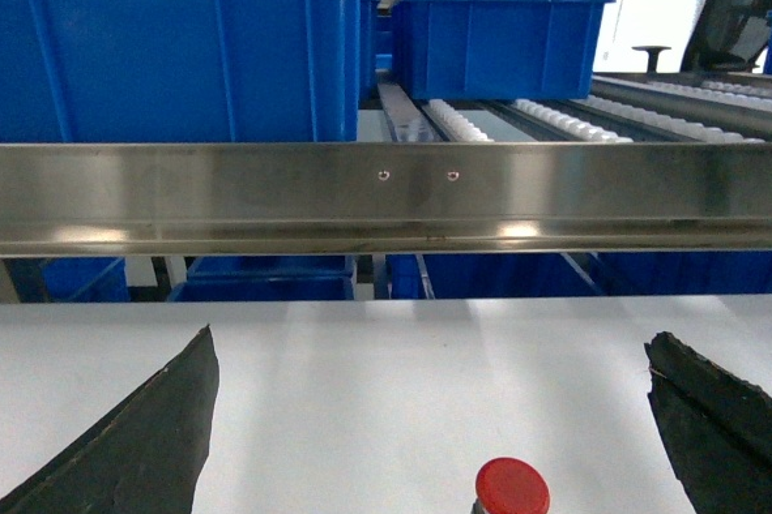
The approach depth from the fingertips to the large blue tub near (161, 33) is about 34 cm.
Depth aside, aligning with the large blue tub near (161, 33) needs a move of 17 cm to the left and 1 cm up.
